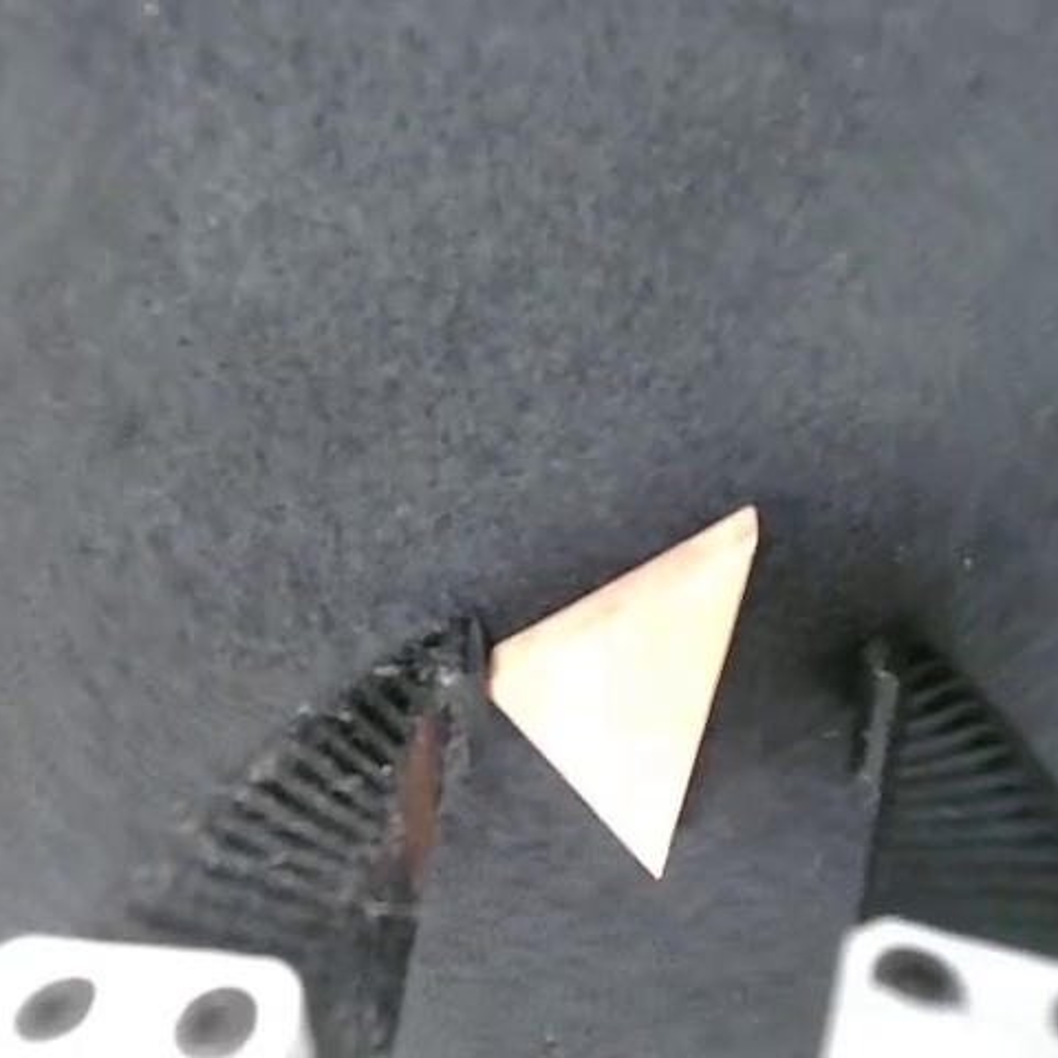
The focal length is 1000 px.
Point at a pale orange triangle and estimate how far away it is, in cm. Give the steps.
Location: (633, 673)
Edges: (513, 635), (714, 695)
Apparent span = √((714 - 513)² + (695 - 635)²) = 210 px
Actual span ≈ 2.5 cm
Distance from the camera = focal length × actual span / apparent span = 1000 × 2.5 / 210 = 11.9 cm
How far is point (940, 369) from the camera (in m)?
0.102
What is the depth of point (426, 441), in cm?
10.4
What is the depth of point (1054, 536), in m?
0.111
